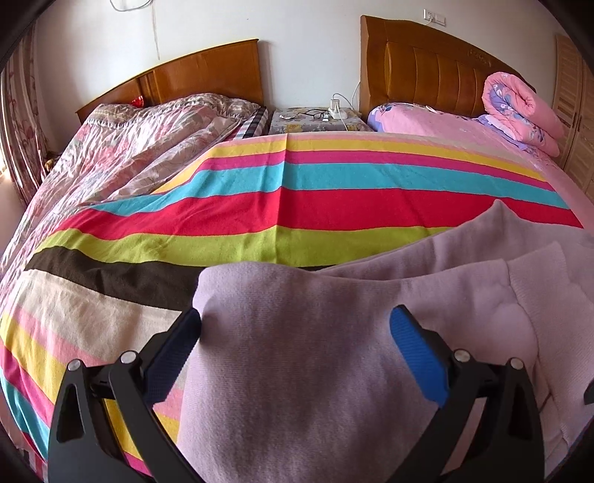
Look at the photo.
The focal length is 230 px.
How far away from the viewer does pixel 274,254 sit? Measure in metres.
0.186 m
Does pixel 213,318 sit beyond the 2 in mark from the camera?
yes
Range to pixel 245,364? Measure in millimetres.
91 mm
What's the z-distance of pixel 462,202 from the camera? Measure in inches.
9.2 in
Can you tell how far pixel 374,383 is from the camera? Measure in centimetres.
9.1 cm
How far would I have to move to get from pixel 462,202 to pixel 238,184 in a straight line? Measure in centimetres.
28.9 cm
